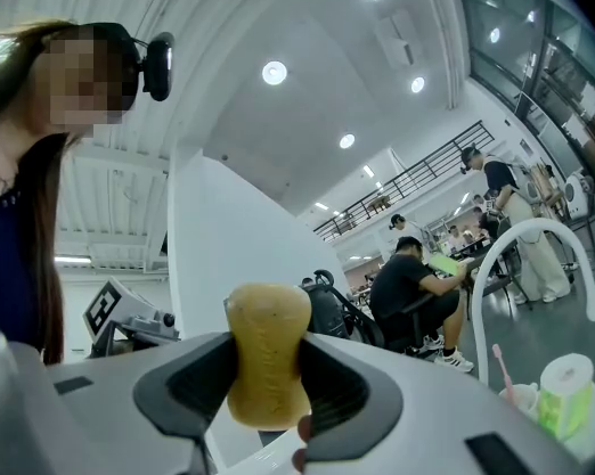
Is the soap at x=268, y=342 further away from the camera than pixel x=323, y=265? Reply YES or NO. NO.
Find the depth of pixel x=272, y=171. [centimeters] 595.8cm.
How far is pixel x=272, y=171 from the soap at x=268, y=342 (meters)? 6.419m.
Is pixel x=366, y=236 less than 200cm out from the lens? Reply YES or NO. NO.
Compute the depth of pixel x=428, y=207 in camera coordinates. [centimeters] 472.9cm.
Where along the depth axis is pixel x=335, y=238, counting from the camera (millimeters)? 6292mm.
